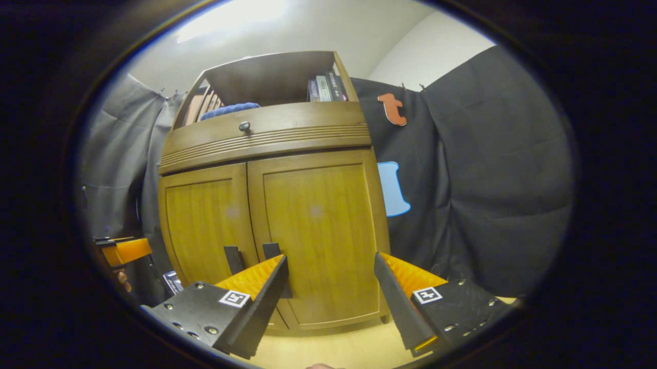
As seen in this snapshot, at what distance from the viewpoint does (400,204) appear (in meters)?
0.776

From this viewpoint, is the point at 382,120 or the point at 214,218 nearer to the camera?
the point at 214,218

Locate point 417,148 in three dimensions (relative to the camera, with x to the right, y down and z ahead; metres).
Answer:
(0.527, -0.269, 0.859)

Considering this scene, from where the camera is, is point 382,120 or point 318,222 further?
point 382,120

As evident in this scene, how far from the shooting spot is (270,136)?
0.340 meters

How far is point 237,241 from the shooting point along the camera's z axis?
0.913 feet

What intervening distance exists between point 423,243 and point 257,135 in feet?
3.239

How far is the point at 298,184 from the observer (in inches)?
12.36

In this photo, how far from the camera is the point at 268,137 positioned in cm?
33.9

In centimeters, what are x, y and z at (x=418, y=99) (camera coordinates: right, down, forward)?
(68.2, -77.8, 95.0)

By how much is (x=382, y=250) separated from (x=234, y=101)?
981 mm

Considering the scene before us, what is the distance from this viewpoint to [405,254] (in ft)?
2.500

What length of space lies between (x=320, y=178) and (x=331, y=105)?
232 mm

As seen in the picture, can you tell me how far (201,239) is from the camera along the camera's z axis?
10.52 inches

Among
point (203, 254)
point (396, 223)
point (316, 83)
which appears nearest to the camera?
point (203, 254)

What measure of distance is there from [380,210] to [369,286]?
0.662 feet

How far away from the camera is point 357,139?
0.354m

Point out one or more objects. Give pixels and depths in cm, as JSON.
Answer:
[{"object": "blue cloth", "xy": [228, 109], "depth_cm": 36.5}, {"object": "small round knob", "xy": [245, 125], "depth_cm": 31.5}]
